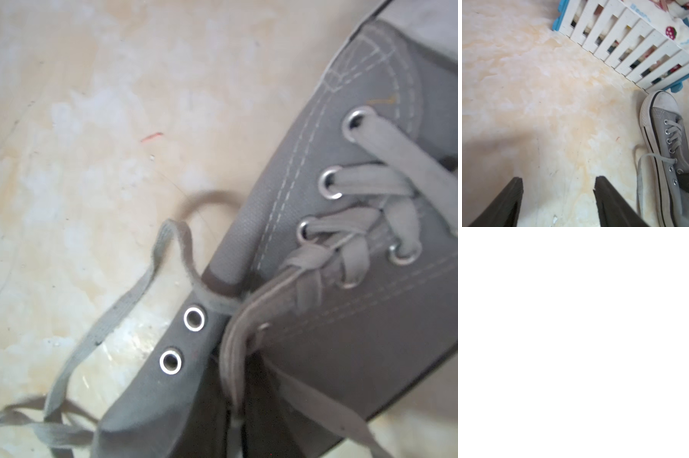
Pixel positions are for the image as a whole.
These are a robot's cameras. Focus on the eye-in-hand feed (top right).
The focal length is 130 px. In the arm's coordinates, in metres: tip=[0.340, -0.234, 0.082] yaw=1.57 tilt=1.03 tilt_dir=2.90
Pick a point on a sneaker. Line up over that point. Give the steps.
Sneaker: at (659, 119)
Going straight down, the gripper lands at: (536, 186)
Error right in the picture ≈ 0.217 m
Error up in the picture ≈ 0.102 m
Picture right, in the arm's axes = (cos(yaw), sin(yaw)) = (cos(1.57), sin(1.57)) = (0.001, 1.000)
Picture up, in the arm's axes = (-sin(yaw), cos(yaw)) = (-1.000, 0.001)
Move = error right · picture right + error up · picture up = 0.217 · (0.001, 1.000) + 0.102 · (-1.000, 0.001) = (-0.102, 0.217) m
Target = tip + move = (0.340, -0.234) + (-0.102, 0.217) = (0.238, -0.017) m
Length of the move = √((-0.102)² + 0.217²) = 0.240 m
Lined up already (within 0.02 m)? 0.240 ≥ 0.02, so no
